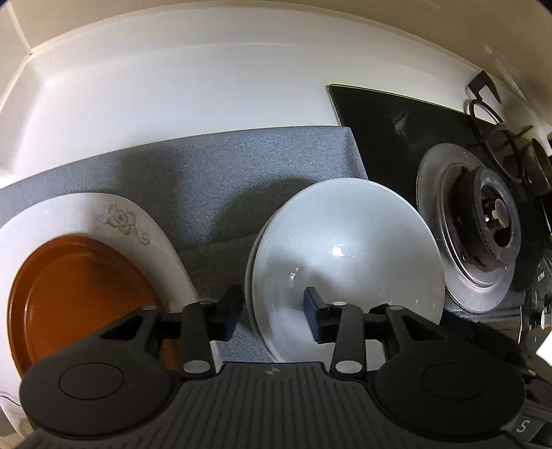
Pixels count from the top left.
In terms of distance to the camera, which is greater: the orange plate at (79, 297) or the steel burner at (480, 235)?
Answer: the steel burner
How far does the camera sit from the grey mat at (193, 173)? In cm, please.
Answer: around 18.4 centimetres
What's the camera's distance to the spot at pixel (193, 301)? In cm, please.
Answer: around 13.8 centimetres
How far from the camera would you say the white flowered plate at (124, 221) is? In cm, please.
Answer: around 13.8 centimetres
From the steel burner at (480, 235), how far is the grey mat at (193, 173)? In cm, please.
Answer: around 26.0 centimetres
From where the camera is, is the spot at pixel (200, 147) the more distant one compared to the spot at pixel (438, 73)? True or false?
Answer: false
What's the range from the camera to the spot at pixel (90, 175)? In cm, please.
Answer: around 16.6 centimetres
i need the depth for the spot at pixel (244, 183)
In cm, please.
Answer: around 19.0 centimetres
